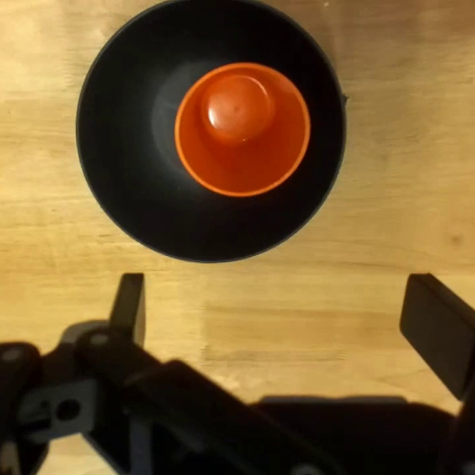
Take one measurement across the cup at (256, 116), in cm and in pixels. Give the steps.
Physical size ~ 9.0 cm
Opposite edges: (191, 174), (293, 85)
Apparent size = sqrt((293 - 191)**2 + (174 - 85)**2) = 135 px
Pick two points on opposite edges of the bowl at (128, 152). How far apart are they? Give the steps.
Physical size ~ 17.7 cm
Opposite edges: (76, 131), (346, 131)
Apparent size = 346 - 76 = 270 px
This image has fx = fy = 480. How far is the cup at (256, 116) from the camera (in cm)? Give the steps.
Depth = focal length * physical size / apparent size = 480 * 9.0 / 135 = 32.0 cm
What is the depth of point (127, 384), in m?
0.094
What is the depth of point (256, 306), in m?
0.449
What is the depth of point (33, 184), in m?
0.420
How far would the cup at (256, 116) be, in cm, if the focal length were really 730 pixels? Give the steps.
Depth = focal length * physical size / apparent size = 730 * 9.0 / 135 = 48.7 cm
